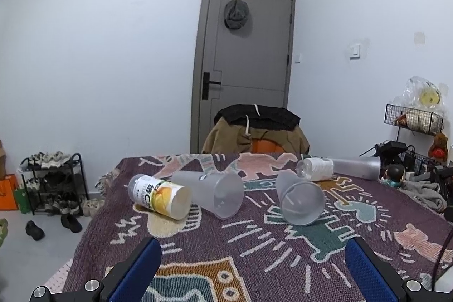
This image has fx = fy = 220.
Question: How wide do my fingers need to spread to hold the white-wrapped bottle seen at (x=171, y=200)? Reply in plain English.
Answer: Probably around 5.8 centimeters.

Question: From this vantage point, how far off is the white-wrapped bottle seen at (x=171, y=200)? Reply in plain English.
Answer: Around 35.2 centimeters.

